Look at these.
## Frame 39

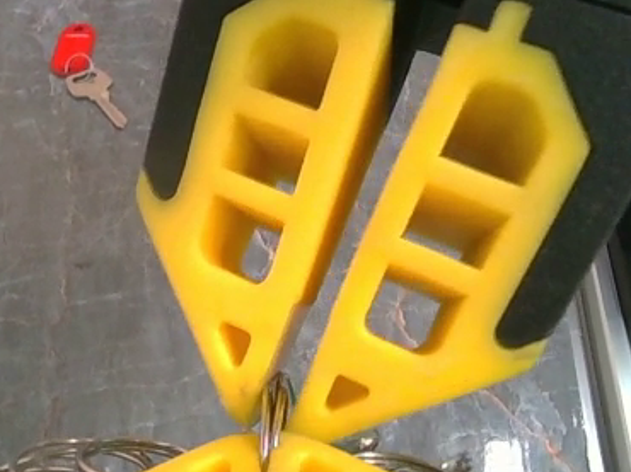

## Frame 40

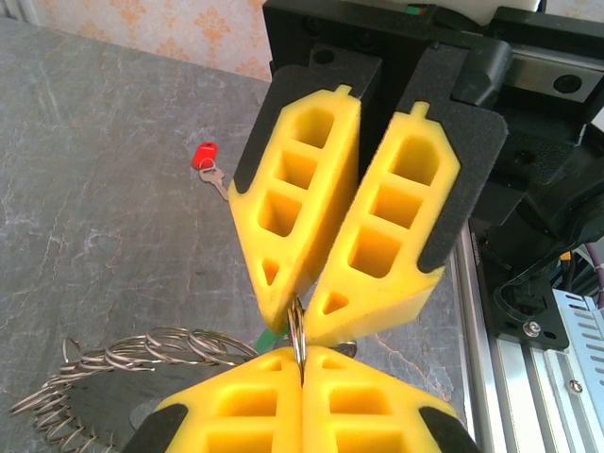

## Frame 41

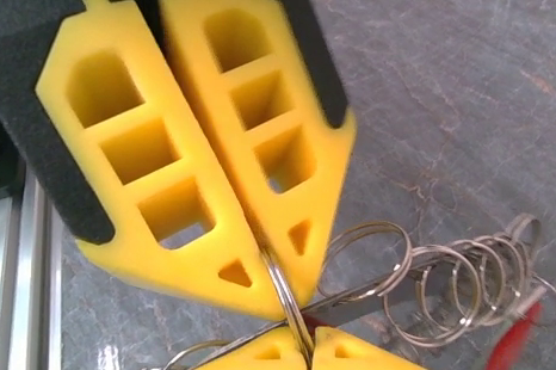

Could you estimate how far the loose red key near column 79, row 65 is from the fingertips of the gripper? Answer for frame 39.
approx. 349 mm

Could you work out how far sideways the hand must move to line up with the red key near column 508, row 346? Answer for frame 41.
right: 107 mm

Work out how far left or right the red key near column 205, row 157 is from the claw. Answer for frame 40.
left: 110 mm

